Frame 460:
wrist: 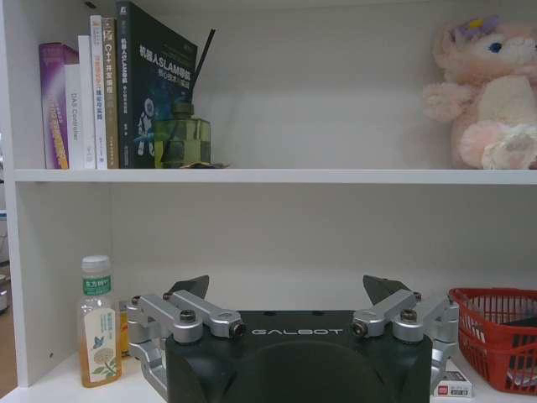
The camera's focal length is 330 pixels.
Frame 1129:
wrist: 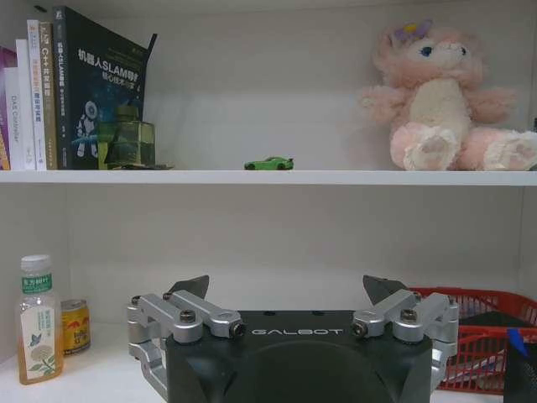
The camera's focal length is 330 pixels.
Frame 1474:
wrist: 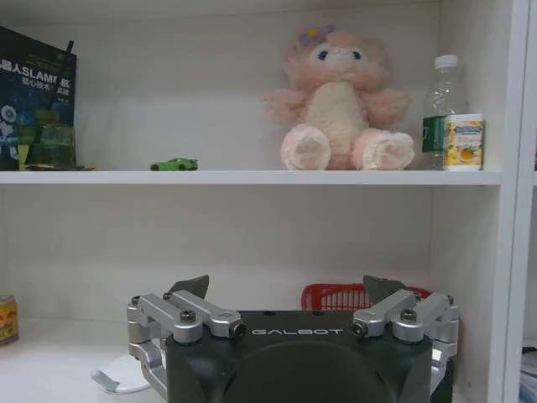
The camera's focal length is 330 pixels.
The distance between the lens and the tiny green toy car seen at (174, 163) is 22.1 inches.
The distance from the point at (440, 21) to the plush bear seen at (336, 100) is 11.2 inches.
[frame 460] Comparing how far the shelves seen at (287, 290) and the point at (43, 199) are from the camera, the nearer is the point at (43, 199).
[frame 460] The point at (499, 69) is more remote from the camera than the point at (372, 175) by 3.7 inches.
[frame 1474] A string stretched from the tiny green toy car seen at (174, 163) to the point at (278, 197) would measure 9.1 inches.
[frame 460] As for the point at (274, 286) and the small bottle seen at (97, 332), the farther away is the point at (274, 286).
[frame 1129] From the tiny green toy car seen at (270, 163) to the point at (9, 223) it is 19.5 inches.
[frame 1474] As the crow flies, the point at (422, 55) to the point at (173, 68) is 19.8 inches.
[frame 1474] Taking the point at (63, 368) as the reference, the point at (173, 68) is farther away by 4.5 inches.
